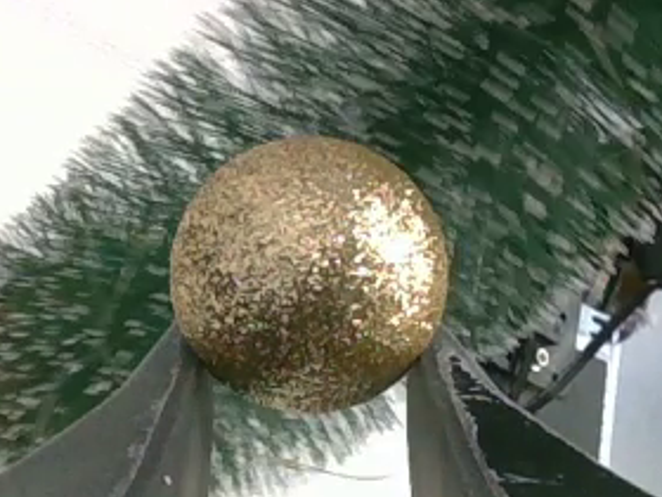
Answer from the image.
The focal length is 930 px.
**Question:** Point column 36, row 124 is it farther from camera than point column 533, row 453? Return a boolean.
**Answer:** True

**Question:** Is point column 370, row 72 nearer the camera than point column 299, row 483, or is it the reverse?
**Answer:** point column 370, row 72

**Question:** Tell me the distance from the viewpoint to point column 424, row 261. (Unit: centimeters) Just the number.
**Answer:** 12.8

